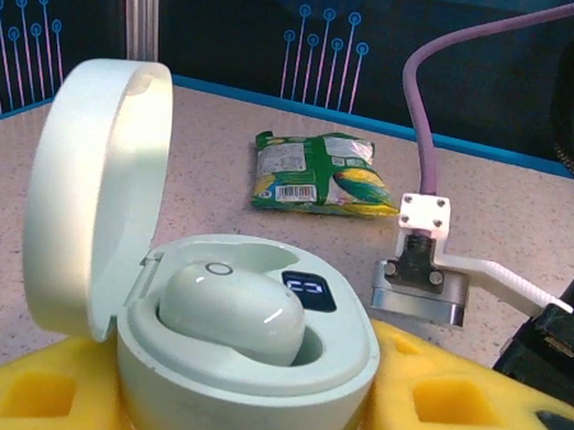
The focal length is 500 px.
[request] Getting the lid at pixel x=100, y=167 to the white earbud means moving it which way on screen, right or left?
(A) left (B) right
[reply] (B) right
[request] Which direction, right or left, would a robot push the small display to get it to the lid?
(A) left (B) right
[reply] (A) left
[request] Which direction in the image, down or up, should the lid be moved toward the white earbud?
(A) up (B) down
[reply] (B) down
[request] Toward the green snack bag at pixel x=323, y=174, does the small display need to move up or down in the image?
(A) up (B) down
[reply] (A) up
[request] The small display doesn't move. Which way, right or left, does the charging case at pixel x=223, y=415 need to travel in the image to reach it?
(A) right (B) left
[reply] (A) right
